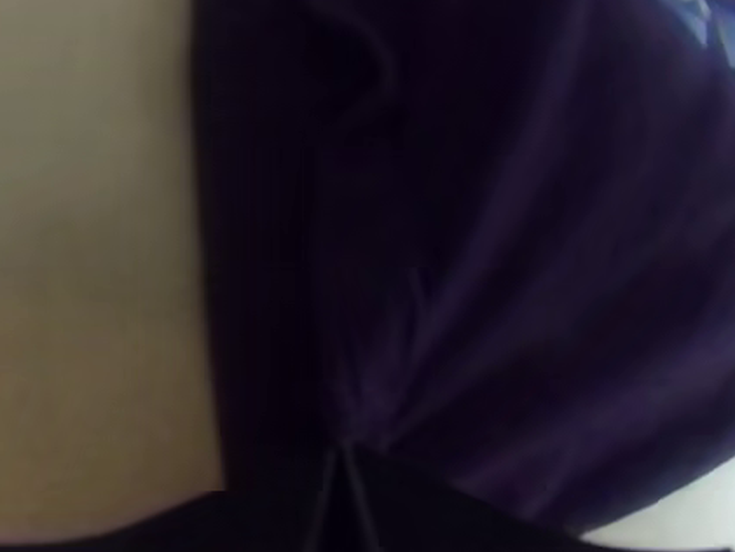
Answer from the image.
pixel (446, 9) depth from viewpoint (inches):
7.0
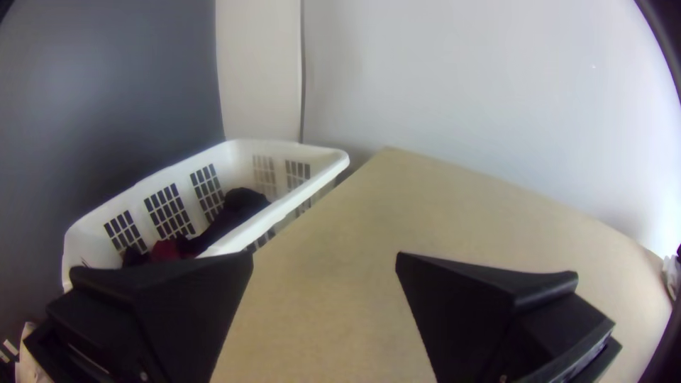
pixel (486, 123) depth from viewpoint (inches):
20.1
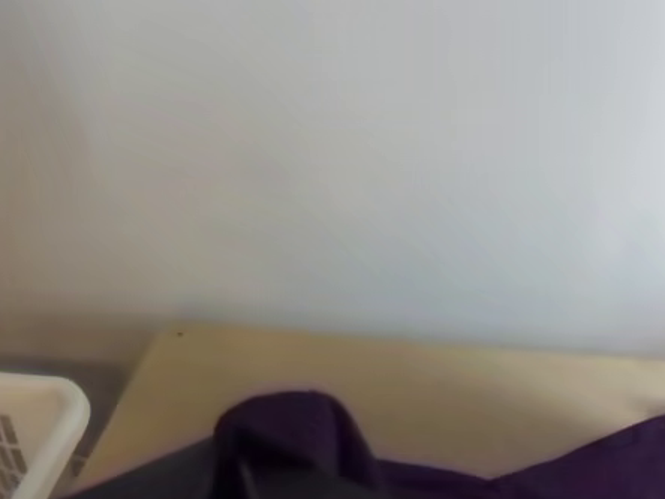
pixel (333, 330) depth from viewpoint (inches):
26.6
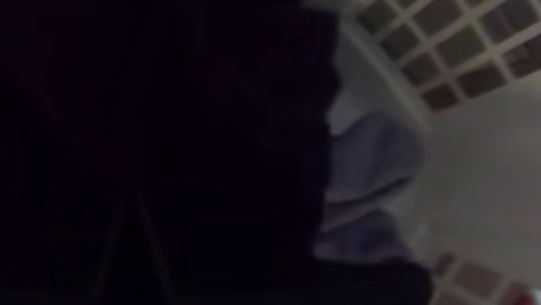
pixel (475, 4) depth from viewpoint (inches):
7.2
